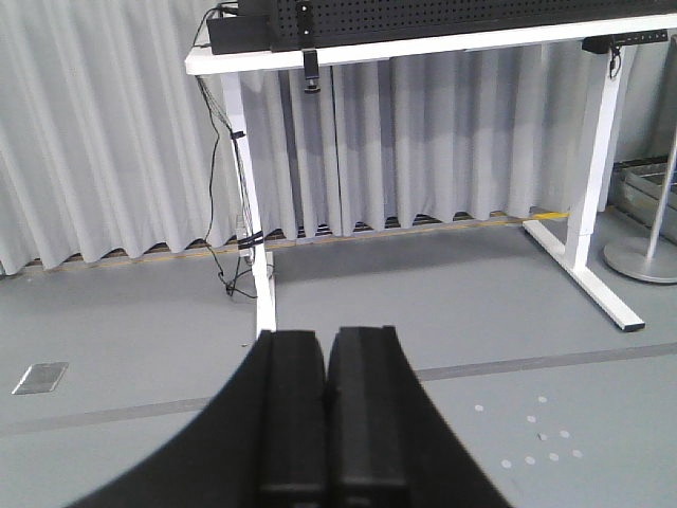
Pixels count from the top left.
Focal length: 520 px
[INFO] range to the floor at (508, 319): 157.5 centimetres
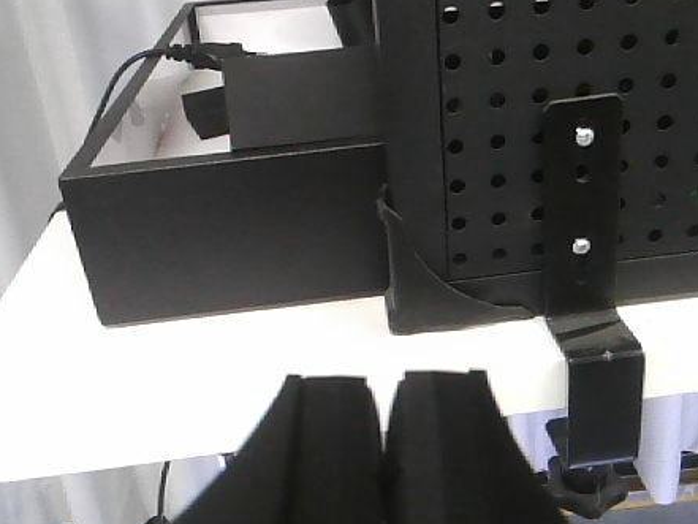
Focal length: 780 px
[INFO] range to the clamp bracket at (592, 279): 31.2 centimetres
